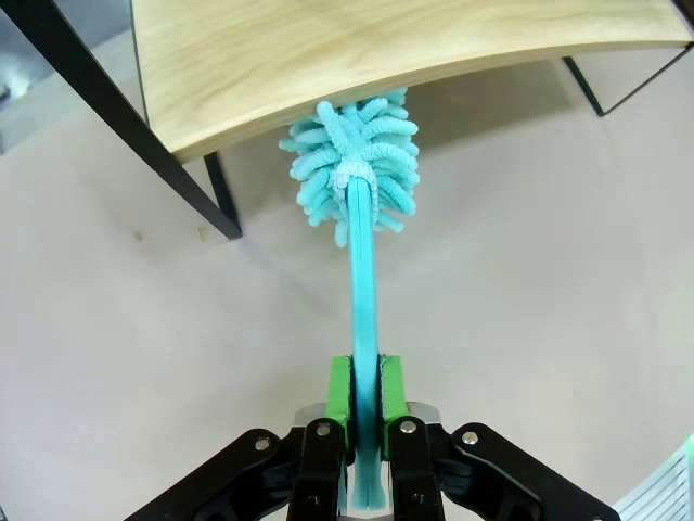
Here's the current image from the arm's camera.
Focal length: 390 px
Question: Of the spot at pixel column 138, row 37 and the spot at pixel column 191, row 245, which one is farther from the camera?
A: the spot at pixel column 138, row 37 B: the spot at pixel column 191, row 245
Answer: B

Question: Of the shelf located at column 325, row 65 and the spot at pixel column 587, row 300, which one is farther from the camera?
A: the spot at pixel column 587, row 300 B: the shelf located at column 325, row 65
Answer: A

Question: Of the spot at pixel column 358, row 310 and the spot at pixel column 131, row 325, which one is farther from the camera?
A: the spot at pixel column 358, row 310 B: the spot at pixel column 131, row 325
Answer: B

Question: Of the spot at pixel column 123, row 479 and the spot at pixel column 485, row 447, which one is farther from the camera?
A: the spot at pixel column 123, row 479 B: the spot at pixel column 485, row 447
Answer: A

Question: Judging from the image, how far is the shelf located at column 325, row 65 from the spot at pixel column 358, row 310?
A: 31.5 centimetres B: 15.5 centimetres C: 22.1 centimetres D: 10.9 centimetres
Answer: D

Question: Estimate the distance that separates the spot at pixel column 485, row 447 and the spot at pixel column 191, row 245.
A: 16.0 centimetres B: 27.9 centimetres
Answer: B

